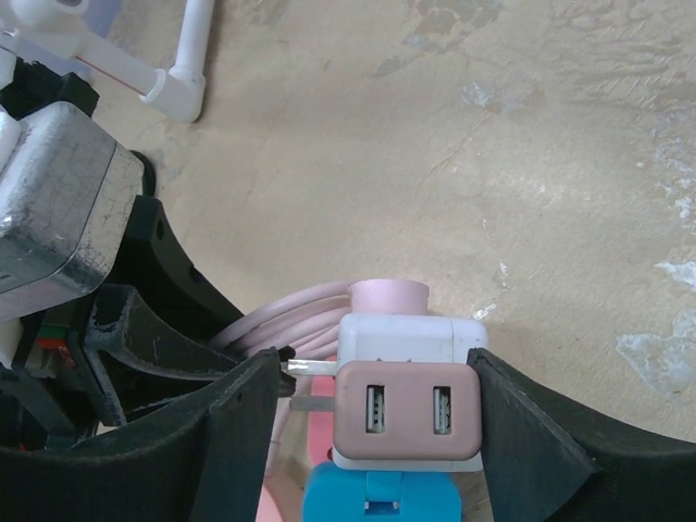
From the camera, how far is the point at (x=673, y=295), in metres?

0.188 metres

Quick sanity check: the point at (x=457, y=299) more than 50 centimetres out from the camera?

no

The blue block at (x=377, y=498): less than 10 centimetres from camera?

no

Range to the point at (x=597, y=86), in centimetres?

23.2 centimetres

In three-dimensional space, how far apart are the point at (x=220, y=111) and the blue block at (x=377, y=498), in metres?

0.369 metres

